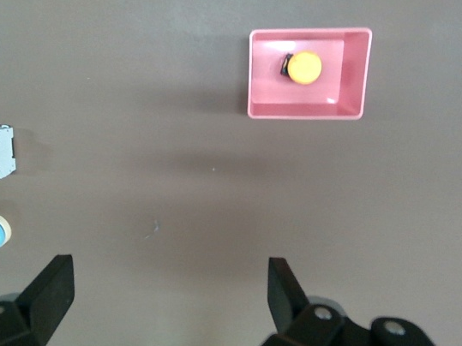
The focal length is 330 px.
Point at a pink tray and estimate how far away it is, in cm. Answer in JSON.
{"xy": [335, 97], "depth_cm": 47.9}
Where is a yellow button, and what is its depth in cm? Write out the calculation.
Location: (305, 64)
Edges: (287, 68), (321, 68)
Size in pixels = 321 − 287 = 34 px
Physical size ≈ 3.9 cm
Depth = focal length × physical size ÷ size in pixels = 330 × 3.9 ÷ 34 = 37.9 cm
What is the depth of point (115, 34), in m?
0.486
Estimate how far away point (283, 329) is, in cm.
11.9
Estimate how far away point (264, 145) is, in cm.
51.1
